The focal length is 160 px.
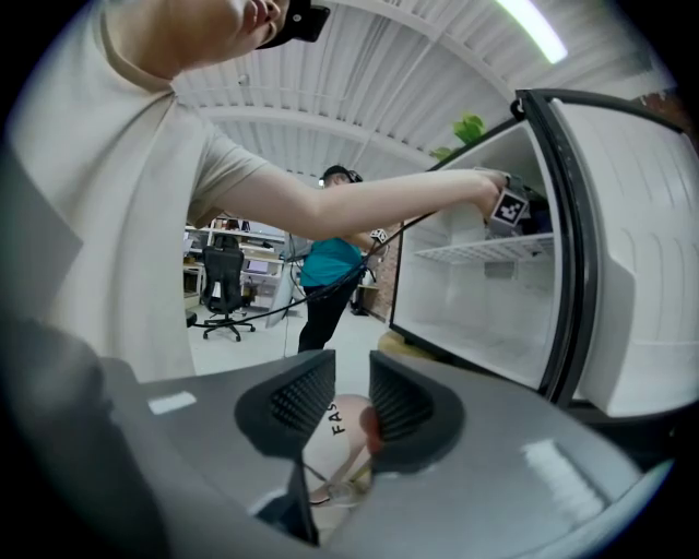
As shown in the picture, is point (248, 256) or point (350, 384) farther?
point (248, 256)

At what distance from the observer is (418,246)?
0.495 m

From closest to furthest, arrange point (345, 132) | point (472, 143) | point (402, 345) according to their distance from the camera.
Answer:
point (472, 143) → point (402, 345) → point (345, 132)

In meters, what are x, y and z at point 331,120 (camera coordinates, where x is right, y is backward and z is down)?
(-0.252, -1.747, -2.057)

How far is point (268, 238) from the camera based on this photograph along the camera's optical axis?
119.06 inches

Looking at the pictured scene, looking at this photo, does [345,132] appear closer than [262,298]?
Yes

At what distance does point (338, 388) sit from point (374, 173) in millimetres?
3393

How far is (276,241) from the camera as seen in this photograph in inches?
122.88

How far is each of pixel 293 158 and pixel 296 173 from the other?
0.478 metres

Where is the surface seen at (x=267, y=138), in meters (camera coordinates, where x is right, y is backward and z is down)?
(-1.359, -2.069, -2.199)

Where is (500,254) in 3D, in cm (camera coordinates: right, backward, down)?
(35.8, -30.9, -4.1)

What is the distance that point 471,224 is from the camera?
1.495 feet

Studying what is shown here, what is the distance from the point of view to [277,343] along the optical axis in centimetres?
176.0

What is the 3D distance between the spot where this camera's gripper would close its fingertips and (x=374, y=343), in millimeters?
2380

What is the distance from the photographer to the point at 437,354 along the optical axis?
1.026 ft

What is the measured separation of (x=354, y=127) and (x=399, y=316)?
8.347ft

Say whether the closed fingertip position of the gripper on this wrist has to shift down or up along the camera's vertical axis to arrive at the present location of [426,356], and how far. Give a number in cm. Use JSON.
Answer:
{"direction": "down", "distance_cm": 15.7}

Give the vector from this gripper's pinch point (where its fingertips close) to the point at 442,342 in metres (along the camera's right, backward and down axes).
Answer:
(0.214, -0.215, 0.103)

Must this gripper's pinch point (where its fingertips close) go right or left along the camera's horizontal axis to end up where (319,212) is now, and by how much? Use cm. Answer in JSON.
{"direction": "left", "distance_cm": 4.1}

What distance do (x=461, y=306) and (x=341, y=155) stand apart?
2997mm

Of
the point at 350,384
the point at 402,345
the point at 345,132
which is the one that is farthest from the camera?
the point at 345,132

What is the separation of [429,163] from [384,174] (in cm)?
90.8

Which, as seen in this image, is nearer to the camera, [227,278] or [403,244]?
[403,244]

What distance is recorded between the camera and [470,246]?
30.8 centimetres

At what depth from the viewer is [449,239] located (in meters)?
0.526

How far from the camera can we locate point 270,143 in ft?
7.237

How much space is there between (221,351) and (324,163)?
3.288 metres
